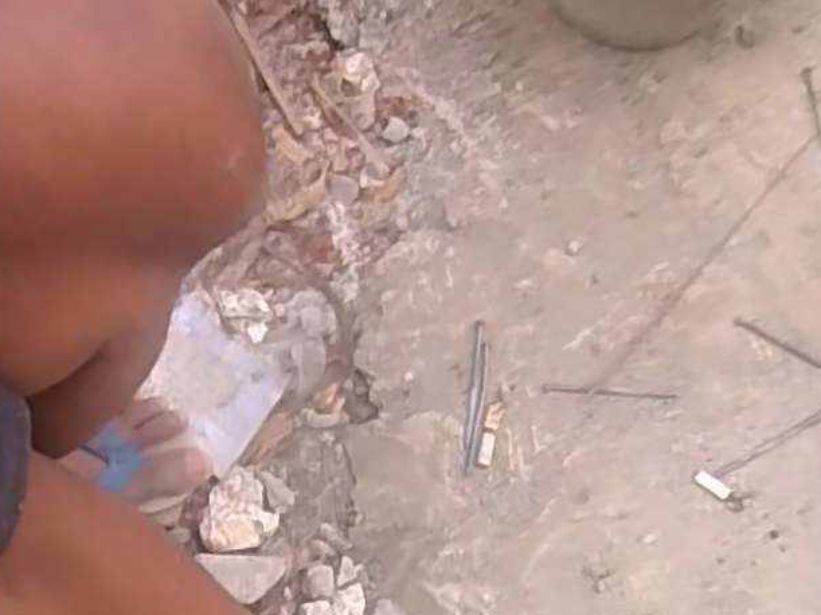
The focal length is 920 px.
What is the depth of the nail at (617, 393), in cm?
68.8
